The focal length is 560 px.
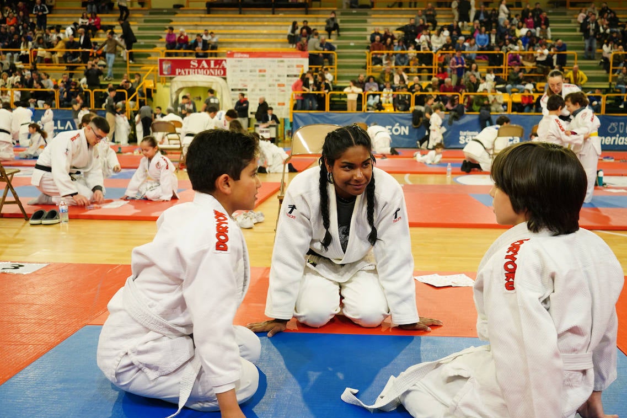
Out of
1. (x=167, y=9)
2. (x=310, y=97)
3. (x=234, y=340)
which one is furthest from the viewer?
(x=167, y=9)

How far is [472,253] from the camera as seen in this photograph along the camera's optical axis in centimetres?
501

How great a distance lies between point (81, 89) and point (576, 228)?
19834mm

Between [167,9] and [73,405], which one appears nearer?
[73,405]

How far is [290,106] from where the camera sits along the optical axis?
1767 centimetres

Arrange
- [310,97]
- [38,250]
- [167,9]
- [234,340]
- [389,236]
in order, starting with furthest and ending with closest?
[167,9] → [310,97] → [38,250] → [389,236] → [234,340]

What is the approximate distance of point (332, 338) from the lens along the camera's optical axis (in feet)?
10.3

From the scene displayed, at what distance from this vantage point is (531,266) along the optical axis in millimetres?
1804

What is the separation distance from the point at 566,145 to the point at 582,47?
17.4 m

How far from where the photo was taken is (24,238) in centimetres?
569

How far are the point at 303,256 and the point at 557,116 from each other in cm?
571

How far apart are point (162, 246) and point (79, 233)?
4157mm

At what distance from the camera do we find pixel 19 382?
2.58 m

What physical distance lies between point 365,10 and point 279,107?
9566 mm

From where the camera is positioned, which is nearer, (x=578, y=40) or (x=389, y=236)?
(x=389, y=236)

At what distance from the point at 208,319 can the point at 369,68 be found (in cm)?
1896

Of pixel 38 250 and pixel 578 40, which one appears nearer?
pixel 38 250

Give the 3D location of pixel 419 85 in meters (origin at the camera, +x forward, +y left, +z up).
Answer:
(17.41, -3.34, 3.88)

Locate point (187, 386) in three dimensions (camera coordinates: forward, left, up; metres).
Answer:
(2.25, 0.50, -0.71)

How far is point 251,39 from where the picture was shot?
77.0 feet

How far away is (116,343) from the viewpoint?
2.33 m

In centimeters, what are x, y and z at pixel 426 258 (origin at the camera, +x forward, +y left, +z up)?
(489, -100, -44)

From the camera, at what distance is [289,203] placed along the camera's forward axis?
3218 millimetres
